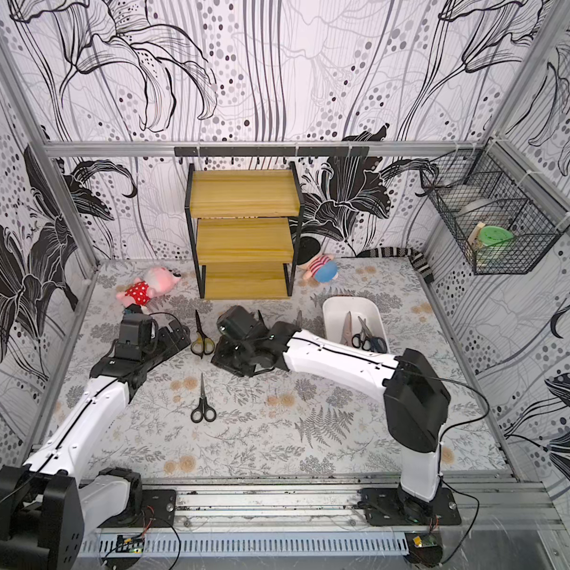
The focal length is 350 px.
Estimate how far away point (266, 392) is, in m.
0.926
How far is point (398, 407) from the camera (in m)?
0.469
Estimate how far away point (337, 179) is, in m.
1.050
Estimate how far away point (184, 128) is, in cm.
91.6
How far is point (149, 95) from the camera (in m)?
0.847
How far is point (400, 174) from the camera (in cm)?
102.7
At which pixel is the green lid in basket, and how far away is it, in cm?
(489, 235), 81.0 cm
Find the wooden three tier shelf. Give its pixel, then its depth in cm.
(243, 223), 113.4 cm
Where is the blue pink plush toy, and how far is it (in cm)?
(323, 269), 113.8 cm
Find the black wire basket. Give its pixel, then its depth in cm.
(496, 212), 80.2 cm
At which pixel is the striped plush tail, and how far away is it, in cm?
(417, 257), 123.4 cm
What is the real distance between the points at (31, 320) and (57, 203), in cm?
36.3
